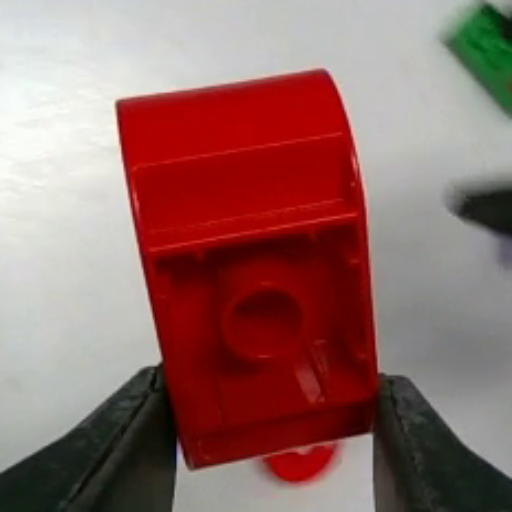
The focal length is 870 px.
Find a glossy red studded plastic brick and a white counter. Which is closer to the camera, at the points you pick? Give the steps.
Glossy red studded plastic brick: at (254, 272), depth ≈ 12.3 cm
White counter: at (18, 199), depth ≈ 41.2 cm
Comparison: 12.3 < 41.2
Answer: glossy red studded plastic brick
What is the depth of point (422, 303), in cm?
48.3
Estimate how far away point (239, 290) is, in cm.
12.2
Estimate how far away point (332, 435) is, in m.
0.138
